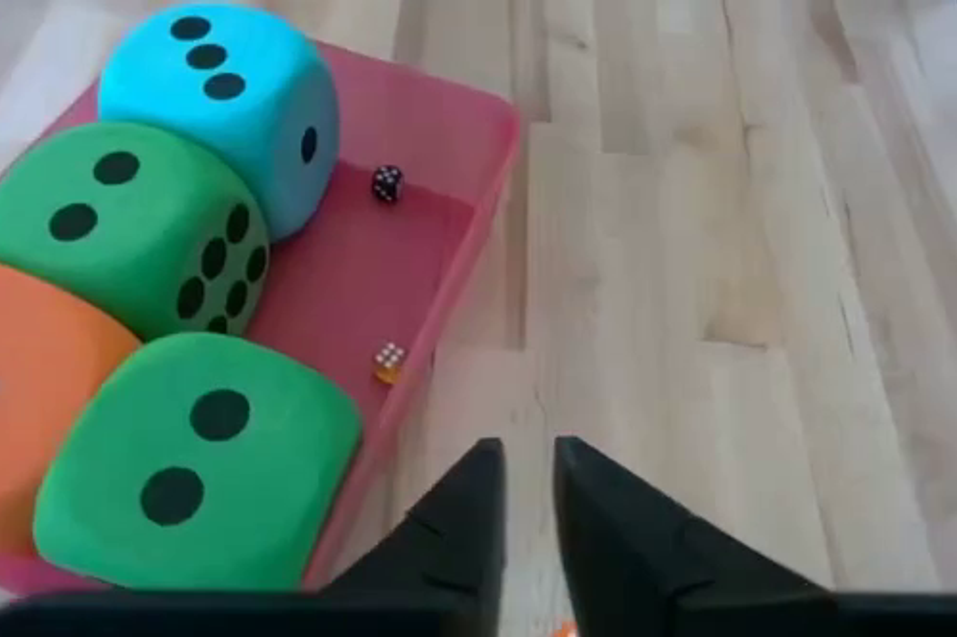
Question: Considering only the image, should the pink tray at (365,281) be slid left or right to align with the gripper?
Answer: right

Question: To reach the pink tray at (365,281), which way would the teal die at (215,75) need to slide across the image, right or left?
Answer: right

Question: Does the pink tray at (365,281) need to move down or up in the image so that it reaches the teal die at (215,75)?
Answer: up

